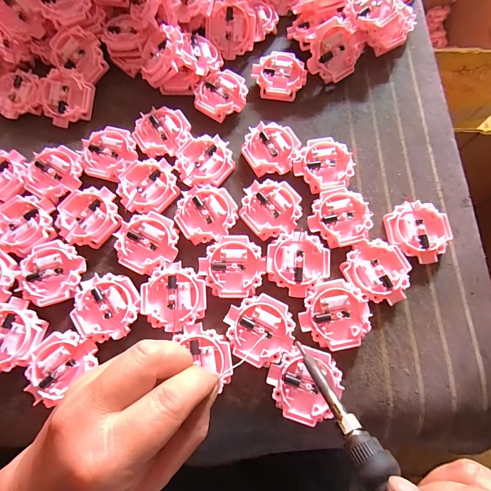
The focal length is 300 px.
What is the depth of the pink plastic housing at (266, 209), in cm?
27.1
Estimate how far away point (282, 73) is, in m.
0.308
